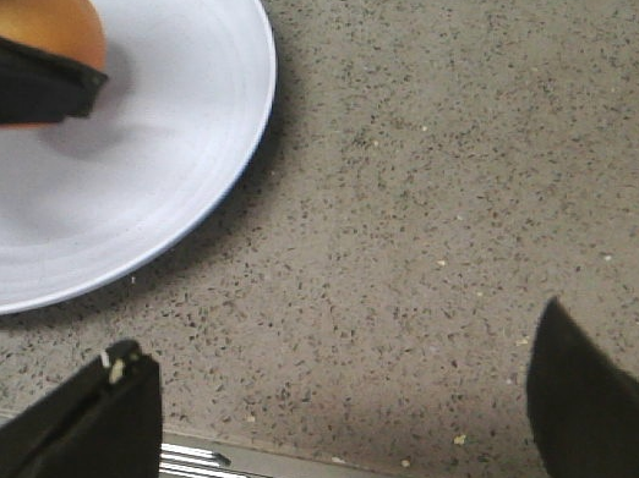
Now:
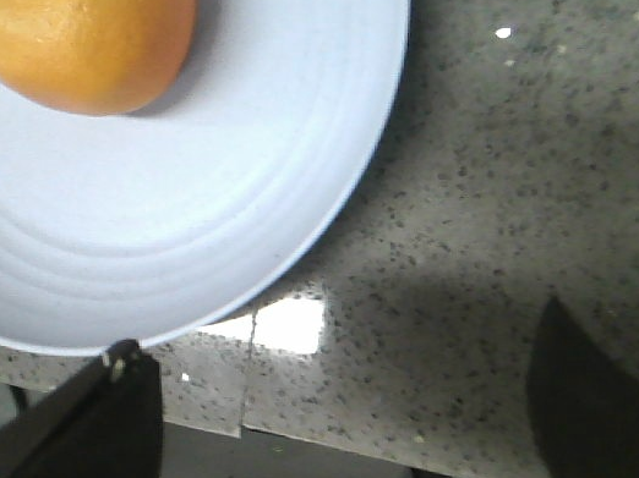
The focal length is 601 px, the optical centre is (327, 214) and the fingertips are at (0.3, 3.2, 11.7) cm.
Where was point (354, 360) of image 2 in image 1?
[203, 354]
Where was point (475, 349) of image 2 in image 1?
[304, 343]
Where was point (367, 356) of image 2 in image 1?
[215, 351]
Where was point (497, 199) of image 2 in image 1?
[329, 235]
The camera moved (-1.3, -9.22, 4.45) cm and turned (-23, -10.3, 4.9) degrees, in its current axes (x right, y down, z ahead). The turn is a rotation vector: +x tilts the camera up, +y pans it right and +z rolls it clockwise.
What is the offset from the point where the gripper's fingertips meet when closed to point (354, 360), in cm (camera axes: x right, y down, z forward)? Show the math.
In image 1: (203, 354)
Lens distortion: small
Without the rotation = (203, 354) rotated by (23, 10.3, -4.9) degrees = (317, 114)
Parallax in y = 114 - 360 = -246 px
Pixels from centre = 114 - 214 = -100 px
Depth = (focal length * move down - pixels from centre * move ahead) / parallax = (601 * (-9.22) - (-100) * 4.45) / (-246) = (-5541.22 - (-445)) / (-246) = -5096.22 / (-246) = 20.7 cm
Right of the camera = (x - centre x) * depth / focal length = (354 - 327) * 20.7 / 601 = 0.9 cm
Down from the camera = (y - centre y) * depth / focal length = (360 - 214) * 20.7 / 601 = 5.0 cm
Offset = (right, down, depth) - fingertips = (0.9, 5.0, 20.7) - (0.3, 3.2, 11.7) = (0.6, 1.8, 9.0) cm
Between the fingers? no
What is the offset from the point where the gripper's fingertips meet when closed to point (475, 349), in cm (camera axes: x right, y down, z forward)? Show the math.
In image 1: (304, 343)
Lens distortion: small
Without the rotation = (304, 343) rotated by (23, 10.3, -4.9) degrees = (415, 95)
Parallax in y = 95 - 349 = -254 px
Pixels from centre = 95 - 214 = -119 px
Depth = (focal length * move down - pixels from centre * move ahead) / parallax = (601 * (-9.22) - (-119) * 4.45) / (-254) = (-5541.22 - (-529.55)) / (-254) = -5011.67 / (-254) = 19.7 cm
Right of the camera = (x - centre x) * depth / focal length = (475 - 327) * 19.7 / 601 = 4.9 cm
Down from the camera = (y - centre y) * depth / focal length = (349 - 214) * 19.7 / 601 = 4.4 cm
Offset = (right, down, depth) - fingertips = (4.9, 4.4, 19.7) - (0.3, 3.2, 11.7) = (4.6, 1.2, 8.0) cm
Between the fingers? no
